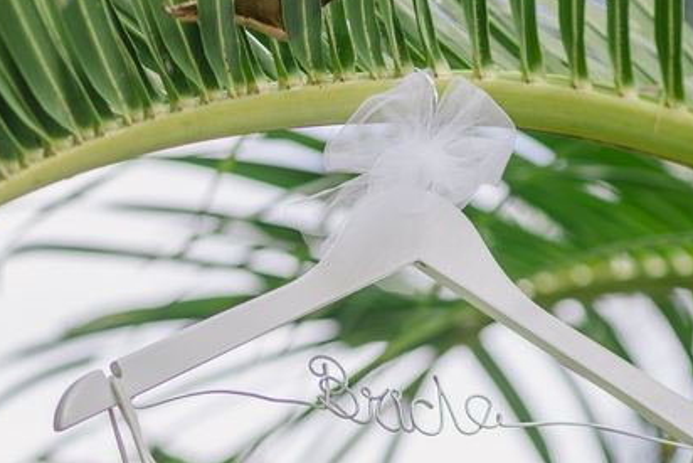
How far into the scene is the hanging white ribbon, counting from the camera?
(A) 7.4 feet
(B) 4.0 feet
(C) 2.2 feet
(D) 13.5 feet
B
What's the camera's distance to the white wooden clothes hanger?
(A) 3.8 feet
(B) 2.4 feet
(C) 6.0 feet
A
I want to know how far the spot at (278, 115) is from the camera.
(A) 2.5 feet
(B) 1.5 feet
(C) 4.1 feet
C
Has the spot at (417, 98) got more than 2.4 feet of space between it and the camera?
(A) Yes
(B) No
A
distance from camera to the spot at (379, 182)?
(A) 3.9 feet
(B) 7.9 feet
A
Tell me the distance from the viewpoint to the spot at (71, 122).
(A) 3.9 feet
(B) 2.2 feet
A
